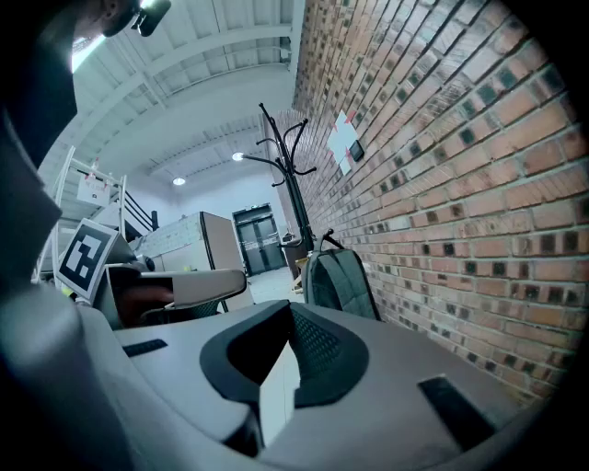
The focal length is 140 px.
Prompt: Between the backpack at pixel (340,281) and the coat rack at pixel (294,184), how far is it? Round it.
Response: 44 centimetres

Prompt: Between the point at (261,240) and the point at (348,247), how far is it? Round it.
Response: 449 centimetres

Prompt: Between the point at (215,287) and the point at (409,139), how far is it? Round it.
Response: 65 centimetres

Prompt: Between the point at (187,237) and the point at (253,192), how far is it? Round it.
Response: 397 centimetres

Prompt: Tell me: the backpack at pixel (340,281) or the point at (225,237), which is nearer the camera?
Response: the backpack at pixel (340,281)

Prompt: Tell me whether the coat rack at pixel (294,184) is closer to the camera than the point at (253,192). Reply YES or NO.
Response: YES

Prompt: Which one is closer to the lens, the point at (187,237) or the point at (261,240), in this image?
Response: the point at (187,237)

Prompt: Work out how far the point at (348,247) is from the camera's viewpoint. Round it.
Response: 109 centimetres

